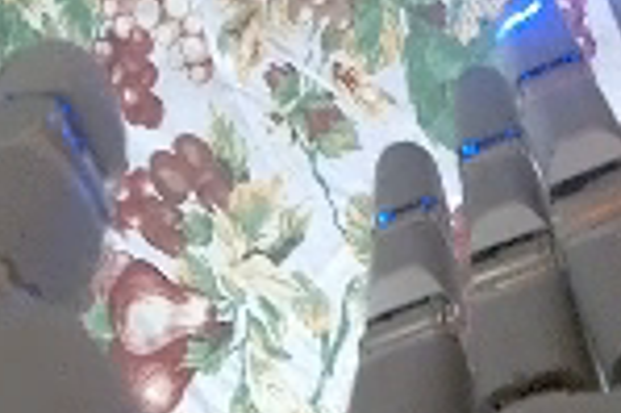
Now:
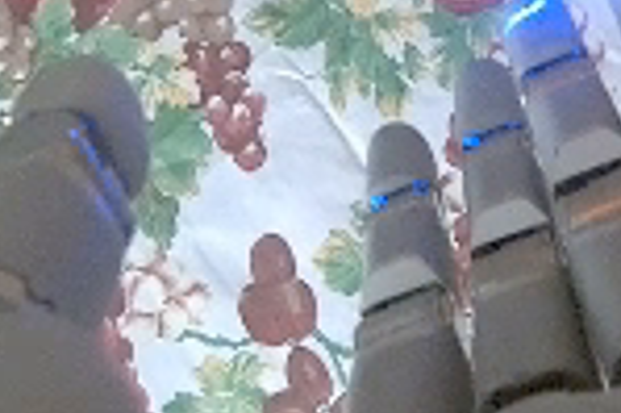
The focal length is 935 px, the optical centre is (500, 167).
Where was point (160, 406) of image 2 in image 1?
hidden
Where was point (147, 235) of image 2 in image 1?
hidden
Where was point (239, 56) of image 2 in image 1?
out of view
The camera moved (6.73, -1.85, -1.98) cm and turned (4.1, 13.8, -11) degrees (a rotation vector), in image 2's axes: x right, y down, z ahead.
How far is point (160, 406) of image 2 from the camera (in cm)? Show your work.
Same point in image 1: hidden, so can't triangulate
Estimated depth ≈ 50.6 cm
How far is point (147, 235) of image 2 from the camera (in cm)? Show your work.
Same point in image 1: hidden, so can't triangulate
Estimated depth ≈ 51.0 cm
